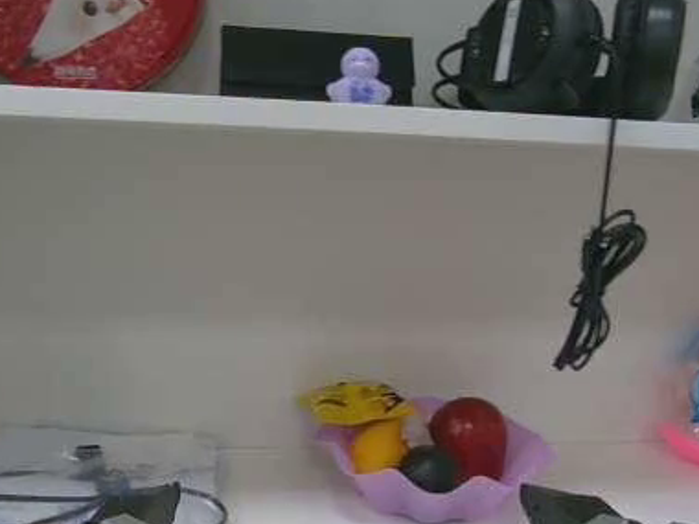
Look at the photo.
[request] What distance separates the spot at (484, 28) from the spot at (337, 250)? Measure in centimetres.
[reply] 26.3 centimeters
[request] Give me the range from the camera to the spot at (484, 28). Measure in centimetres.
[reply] 56.9 centimeters
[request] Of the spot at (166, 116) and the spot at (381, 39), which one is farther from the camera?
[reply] the spot at (381, 39)
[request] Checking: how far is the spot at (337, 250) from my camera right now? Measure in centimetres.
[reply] 73.9 centimeters
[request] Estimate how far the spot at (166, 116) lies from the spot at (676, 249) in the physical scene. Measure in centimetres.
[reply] 58.8 centimeters
